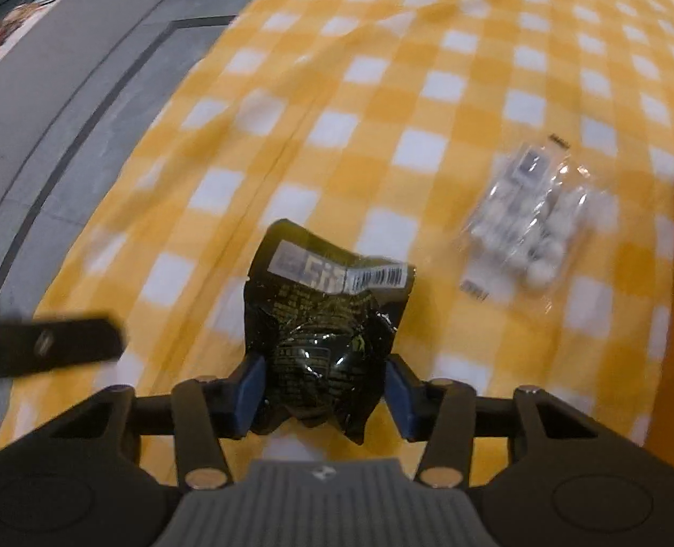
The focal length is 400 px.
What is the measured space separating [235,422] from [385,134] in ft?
0.63

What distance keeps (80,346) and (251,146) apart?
0.17 m

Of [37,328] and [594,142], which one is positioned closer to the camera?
[37,328]

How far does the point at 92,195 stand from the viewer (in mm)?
802

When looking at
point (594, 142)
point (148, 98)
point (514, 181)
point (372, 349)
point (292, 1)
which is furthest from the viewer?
point (148, 98)

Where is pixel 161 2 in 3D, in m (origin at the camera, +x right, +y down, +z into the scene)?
(-0.675, -1.055, 1.189)

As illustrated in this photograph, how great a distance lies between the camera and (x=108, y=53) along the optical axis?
1084 millimetres

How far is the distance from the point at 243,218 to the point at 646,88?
0.33m

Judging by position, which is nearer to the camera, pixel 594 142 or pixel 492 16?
pixel 594 142

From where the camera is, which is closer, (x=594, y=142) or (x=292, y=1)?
(x=594, y=142)

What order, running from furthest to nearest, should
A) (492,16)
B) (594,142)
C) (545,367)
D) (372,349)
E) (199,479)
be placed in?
(492,16) → (594,142) → (545,367) → (372,349) → (199,479)

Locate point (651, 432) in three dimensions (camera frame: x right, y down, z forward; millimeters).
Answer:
(157, 80, 142)

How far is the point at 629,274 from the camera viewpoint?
17.6 cm

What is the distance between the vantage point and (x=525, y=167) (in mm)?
191

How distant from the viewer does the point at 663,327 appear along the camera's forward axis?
0.16 meters

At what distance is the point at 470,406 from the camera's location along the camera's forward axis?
82mm

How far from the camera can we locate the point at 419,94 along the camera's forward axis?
0.788ft

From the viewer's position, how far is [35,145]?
0.94 metres

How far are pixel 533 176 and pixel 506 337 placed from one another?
8.5 cm

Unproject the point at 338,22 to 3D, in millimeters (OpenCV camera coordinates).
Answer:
(2, -209, 288)

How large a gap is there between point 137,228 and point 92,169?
813mm

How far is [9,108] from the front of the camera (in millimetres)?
803

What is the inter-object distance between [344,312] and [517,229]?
103mm
